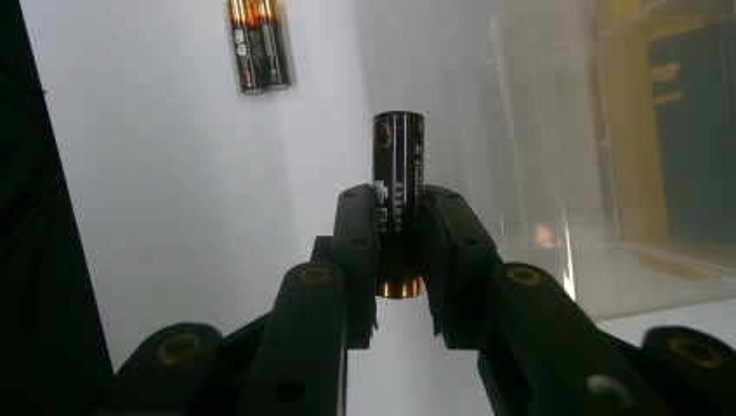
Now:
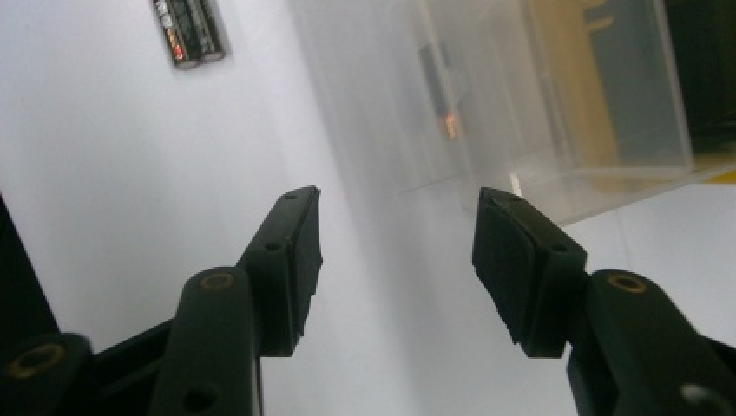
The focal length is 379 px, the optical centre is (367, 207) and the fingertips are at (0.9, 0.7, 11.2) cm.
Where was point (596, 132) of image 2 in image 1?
[649, 208]
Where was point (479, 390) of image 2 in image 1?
out of view
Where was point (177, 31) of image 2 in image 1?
[249, 60]
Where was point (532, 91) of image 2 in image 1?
[588, 154]
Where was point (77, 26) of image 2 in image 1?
[158, 45]
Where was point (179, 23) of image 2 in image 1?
[252, 52]
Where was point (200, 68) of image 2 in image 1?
[265, 95]
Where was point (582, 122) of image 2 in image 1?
[636, 196]
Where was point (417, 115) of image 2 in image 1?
[470, 163]
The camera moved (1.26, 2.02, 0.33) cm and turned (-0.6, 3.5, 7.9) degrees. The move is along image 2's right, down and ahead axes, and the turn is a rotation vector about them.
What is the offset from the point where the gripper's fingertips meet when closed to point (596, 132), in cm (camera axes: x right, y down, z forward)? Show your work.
In image 1: (649, 208)
Lens distortion: small
Corrected for the turn = (649, 208) rotated by (0.6, -3.5, -7.9) degrees = (612, 168)
Shift in y = 168 - 132 = 36 px
Pixels from centre = 168 - 207 = -39 px
Depth = (focal length · move down - pixels from centre · move ahead) / shift = (379 · 2.02 - (-39) · 0.33) / 36 = (765.58 - (-12.87)) / 36 = 778.45 / 36 = 21.6 cm
Right of the camera ≈ 13.2 cm
Down from the camera ≈ -4.3 cm
Offset = (right, down, depth) - fingertips = (13.2, -4.3, 21.6) - (0.9, 0.7, 11.2) = (12.3, -5.0, 10.4) cm
Would closing now pinch that exact spot? no
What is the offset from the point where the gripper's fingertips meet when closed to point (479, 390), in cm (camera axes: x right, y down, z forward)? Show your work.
In image 1: out of view, so can't triangulate
Estimated depth ≈ 25.0 cm
Right of the camera ≈ 7.5 cm
Down from the camera ≈ 12.2 cm
Offset = (right, down, depth) - fingertips = (7.5, 12.2, 25.0) - (0.9, 0.7, 11.2) = (6.6, 11.5, 13.8) cm
Would closing now pinch that exact spot? no
